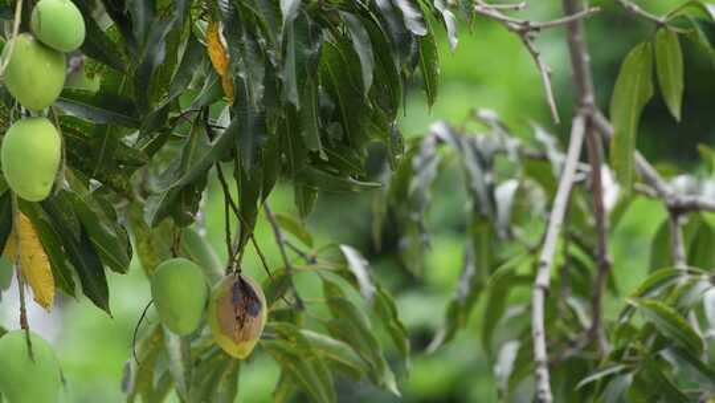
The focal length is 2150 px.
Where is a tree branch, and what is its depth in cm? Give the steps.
Pixel: (284, 252)
Edge pixels: (266, 200), (302, 309)
Size in the image = sqrt((302 - 266)^2 + (309 - 200)^2) = 115 px
Real size ≈ 16.5 cm
Depth = focal length * real size / size in the image = 2150 * 16.5 / 115 = 308.5 cm
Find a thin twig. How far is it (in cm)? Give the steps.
Pixel: (20, 273)
Edge pixels: (12, 192), (31, 358)
Size in the image = sqrt((31 - 12)^2 + (358 - 192)^2) = 167 px
Real size ≈ 17.2 cm
Depth = focal length * real size / size in the image = 2150 * 17.2 / 167 = 221.4 cm
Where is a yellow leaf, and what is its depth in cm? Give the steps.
Pixel: (219, 57)
Edge pixels: (209, 21), (232, 102)
Size in the image = sqrt((232 - 209)^2 + (102 - 21)^2) = 84 px
Real size ≈ 9.1 cm
Depth = focal length * real size / size in the image = 2150 * 9.1 / 84 = 232.9 cm
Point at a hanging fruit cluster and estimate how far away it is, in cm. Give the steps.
Pixel: (221, 310)
Edge pixels: (151, 279), (262, 329)
Size in the image = sqrt((262 - 151)^2 + (329 - 279)^2) = 122 px
Real size ≈ 13.6 cm
Depth = focal length * real size / size in the image = 2150 * 13.6 / 122 = 239.7 cm
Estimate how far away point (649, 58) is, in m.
3.19
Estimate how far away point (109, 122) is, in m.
2.36
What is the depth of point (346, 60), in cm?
243.3
